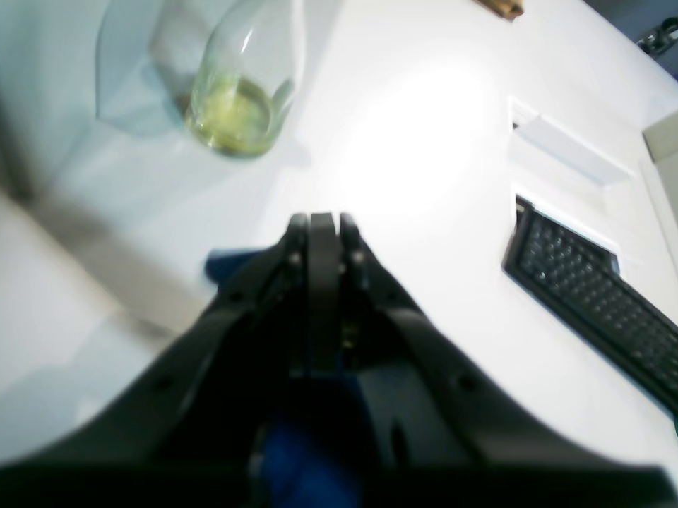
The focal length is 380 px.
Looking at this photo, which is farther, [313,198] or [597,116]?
[597,116]

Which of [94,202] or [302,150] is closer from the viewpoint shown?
[94,202]

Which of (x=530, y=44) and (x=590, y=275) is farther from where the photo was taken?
(x=530, y=44)

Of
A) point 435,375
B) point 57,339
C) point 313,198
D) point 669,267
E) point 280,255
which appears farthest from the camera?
point 669,267

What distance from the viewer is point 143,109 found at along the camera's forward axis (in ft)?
1.18

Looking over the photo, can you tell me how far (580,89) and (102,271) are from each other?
92.2 centimetres

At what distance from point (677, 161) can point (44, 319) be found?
1028 mm

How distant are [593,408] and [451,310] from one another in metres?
0.20

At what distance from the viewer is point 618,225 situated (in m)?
0.63

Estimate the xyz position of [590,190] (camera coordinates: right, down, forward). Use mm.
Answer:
(406, -103, 642)

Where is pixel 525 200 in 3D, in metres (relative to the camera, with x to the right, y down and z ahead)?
(0.259, -0.075, 0.550)

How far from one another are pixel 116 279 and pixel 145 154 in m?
0.12

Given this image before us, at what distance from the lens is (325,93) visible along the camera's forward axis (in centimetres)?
48.3

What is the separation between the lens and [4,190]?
27.9cm

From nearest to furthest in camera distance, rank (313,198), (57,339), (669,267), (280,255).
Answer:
(280,255), (57,339), (313,198), (669,267)

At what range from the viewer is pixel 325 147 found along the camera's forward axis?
43.9 cm

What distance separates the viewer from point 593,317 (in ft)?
1.57

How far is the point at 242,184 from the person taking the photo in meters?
0.37

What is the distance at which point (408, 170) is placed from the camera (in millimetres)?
481

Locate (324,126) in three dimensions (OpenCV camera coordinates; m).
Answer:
(-0.018, -0.150, 0.454)

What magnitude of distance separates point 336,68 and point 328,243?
47.7 cm

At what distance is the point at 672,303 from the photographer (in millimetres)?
593

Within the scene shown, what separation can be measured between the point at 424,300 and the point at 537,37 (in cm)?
75.7
